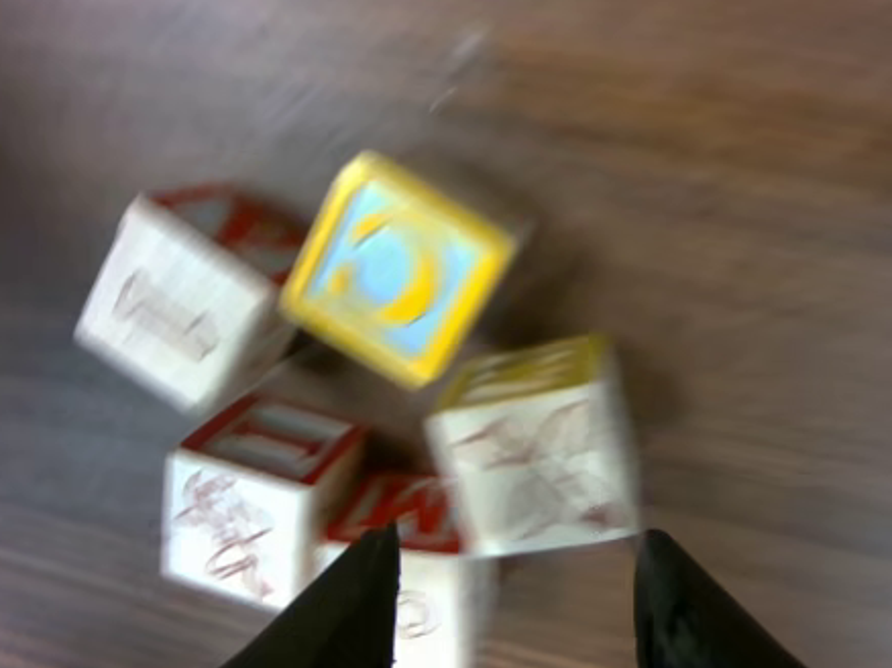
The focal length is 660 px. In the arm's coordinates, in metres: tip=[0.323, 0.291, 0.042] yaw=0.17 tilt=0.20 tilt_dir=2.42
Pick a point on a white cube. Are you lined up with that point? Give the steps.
White cube: at (263, 465)
Going straight down, the gripper lands at: (531, 489)
Gap right in the image ≈ -0.052 m
Gap up in the image ≈ -0.003 m
Image right, in the arm's axes = (cos(yaw), sin(yaw)) = (cos(0.17), sin(0.17)) = (0.986, 0.169)
Image up, in the arm's axes = (-sin(yaw), cos(yaw)) = (-0.169, 0.986)
Move = gap right * image right + gap up * image up = -0.052 * (0.986, 0.169) + (-0.003) * (-0.169, 0.986) = (-0.051, -0.012) m
Target = tip + move = (0.323, 0.291) + (-0.051, -0.012) = (0.272, 0.279) m
Distance to move = sqrt((-0.051)^2 + (-0.012)^2) = 0.052 m
Lined up (within 0.02 m)? 0.052 >= 0.02, so no
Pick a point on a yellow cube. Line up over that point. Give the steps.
Yellow cube: at (404, 261)
Going straight down, the gripper lands at: (531, 489)
Gap right in the image ≈ -0.021 m
Gap up in the image ≈ 0.039 m
Image right, in the arm's axes = (cos(yaw), sin(yaw)) = (cos(0.17), sin(0.17)) = (0.986, 0.169)
Image up, in the arm's axes = (-sin(yaw), cos(yaw)) = (-0.169, 0.986)
Move = gap right * image right + gap up * image up = -0.021 * (0.986, 0.169) + 0.039 * (-0.169, 0.986) = (-0.027, 0.035) m
Target = tip + move = (0.323, 0.291) + (-0.027, 0.035) = (0.296, 0.326) m
Distance to move = sqrt((-0.027)^2 + 0.035^2) = 0.044 m
Already lined up (within 0.02 m)? 0.044 >= 0.02, so no
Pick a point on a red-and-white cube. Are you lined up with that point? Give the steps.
Red-and-white cube: at (449, 577)
Going straight down, the gripper lands at: (531, 489)
Gap right in the image ≈ -0.015 m
Gap up in the image ≈ -0.021 m
Image right, in the arm's axes = (cos(yaw), sin(yaw)) = (cos(0.17), sin(0.17)) = (0.986, 0.169)
Image up, in the arm's axes = (-sin(yaw), cos(yaw)) = (-0.169, 0.986)
Move = gap right * image right + gap up * image up = -0.015 * (0.986, 0.169) + (-0.021) * (-0.169, 0.986) = (-0.011, -0.023) m
Target = tip + move = (0.323, 0.291) + (-0.011, -0.023) = (0.312, 0.268) m
Distance to move = sqrt((-0.011)^2 + (-0.023)^2) = 0.025 m
Lined up (within 0.02 m)? 0.025 >= 0.02, so no
